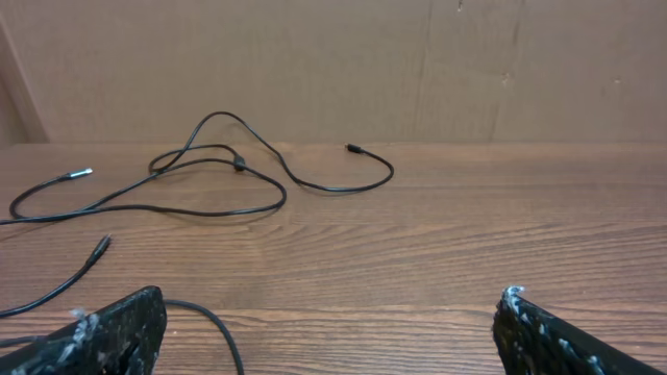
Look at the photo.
Operator: Out of the plain tan board wall at pixel (418, 63) and point (269, 191), which is closer in?
Robot: point (269, 191)
Operator: Of point (347, 81) and point (318, 240), which lies nearer to the camera?
Robot: point (318, 240)
Operator: Could you check which is nearer to the camera, point (186, 255) or point (294, 165)?
Robot: point (186, 255)
Operator: camera to point (73, 120) distance pls
Give it in inches. No need to be exact. Digits only.
Robot: 24
Operator: Quick one: depth of point (608, 190)? Give it in inches. No need to be exact. Digits only.
Robot: 19
